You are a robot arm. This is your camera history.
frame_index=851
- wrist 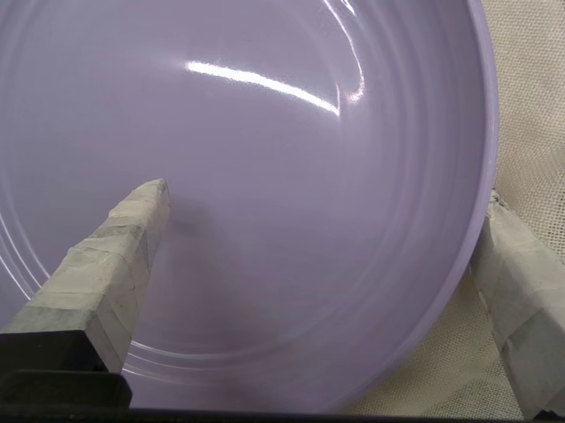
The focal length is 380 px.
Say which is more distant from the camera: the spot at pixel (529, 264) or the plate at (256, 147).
plate at (256, 147)

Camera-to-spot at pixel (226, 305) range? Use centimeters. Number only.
13.5

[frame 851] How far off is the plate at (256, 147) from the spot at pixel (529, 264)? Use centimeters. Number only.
8.7

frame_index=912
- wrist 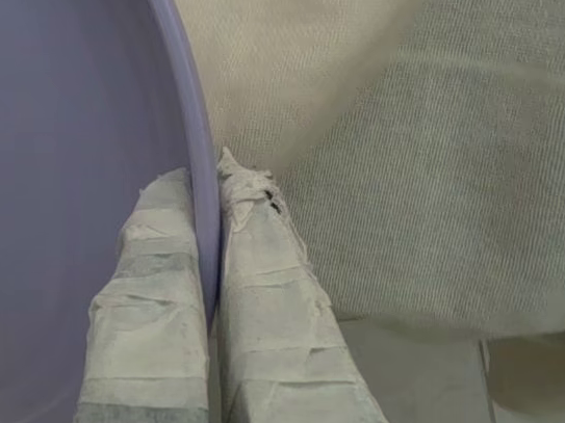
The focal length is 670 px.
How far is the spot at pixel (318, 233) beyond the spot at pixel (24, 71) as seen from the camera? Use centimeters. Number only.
4.7

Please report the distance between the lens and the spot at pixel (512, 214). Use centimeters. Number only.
19.1

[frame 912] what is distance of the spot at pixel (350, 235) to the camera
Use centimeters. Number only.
20.0

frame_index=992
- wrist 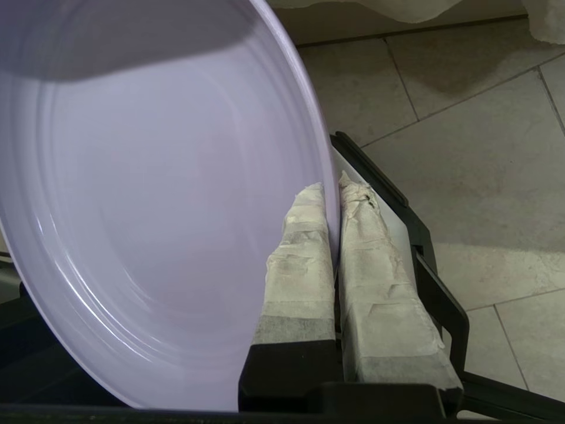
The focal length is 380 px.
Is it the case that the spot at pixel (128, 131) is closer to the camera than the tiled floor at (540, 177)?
Yes

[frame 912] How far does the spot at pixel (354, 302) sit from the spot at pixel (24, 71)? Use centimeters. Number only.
11.5

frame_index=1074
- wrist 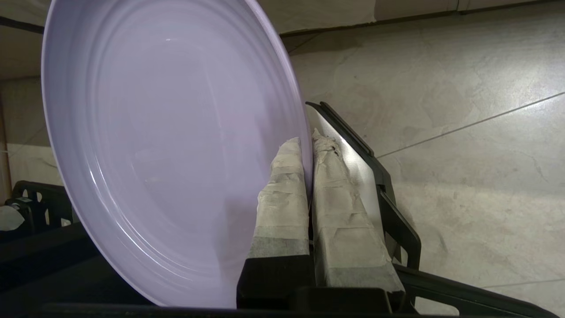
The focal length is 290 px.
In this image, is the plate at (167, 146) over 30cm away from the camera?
No

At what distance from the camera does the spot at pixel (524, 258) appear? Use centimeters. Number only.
55.5

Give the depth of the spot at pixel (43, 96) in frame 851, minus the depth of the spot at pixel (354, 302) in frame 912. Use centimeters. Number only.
-5.8

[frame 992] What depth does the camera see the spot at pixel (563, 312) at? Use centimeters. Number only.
55.8

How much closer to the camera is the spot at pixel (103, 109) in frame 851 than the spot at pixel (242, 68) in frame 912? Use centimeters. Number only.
3.2

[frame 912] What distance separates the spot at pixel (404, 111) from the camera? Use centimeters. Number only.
18.7

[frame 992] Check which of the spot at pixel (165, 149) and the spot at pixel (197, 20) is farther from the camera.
spot at pixel (165, 149)

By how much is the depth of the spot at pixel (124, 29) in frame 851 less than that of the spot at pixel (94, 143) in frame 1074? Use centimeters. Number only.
6.1

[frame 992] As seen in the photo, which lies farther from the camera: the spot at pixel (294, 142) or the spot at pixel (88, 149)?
spot at pixel (88, 149)

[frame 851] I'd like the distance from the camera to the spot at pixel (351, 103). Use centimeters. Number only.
12.3

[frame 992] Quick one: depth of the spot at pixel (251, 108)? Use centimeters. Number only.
15.7

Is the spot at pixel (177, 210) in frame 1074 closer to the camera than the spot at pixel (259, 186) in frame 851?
No

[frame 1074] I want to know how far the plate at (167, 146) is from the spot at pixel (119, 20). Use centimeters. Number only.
8.0

